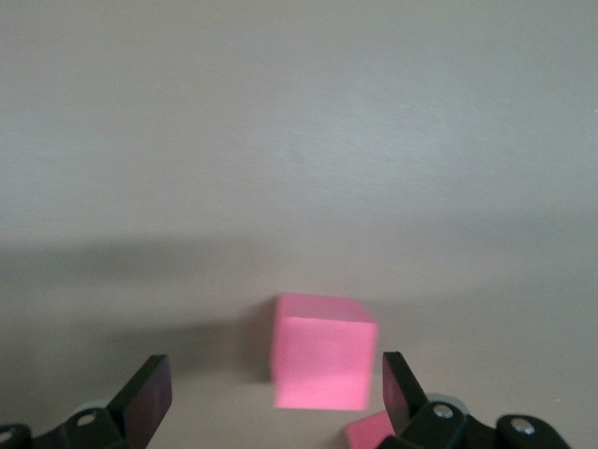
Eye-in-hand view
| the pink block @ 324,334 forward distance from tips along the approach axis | 6 centimeters |
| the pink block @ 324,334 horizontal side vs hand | Right |
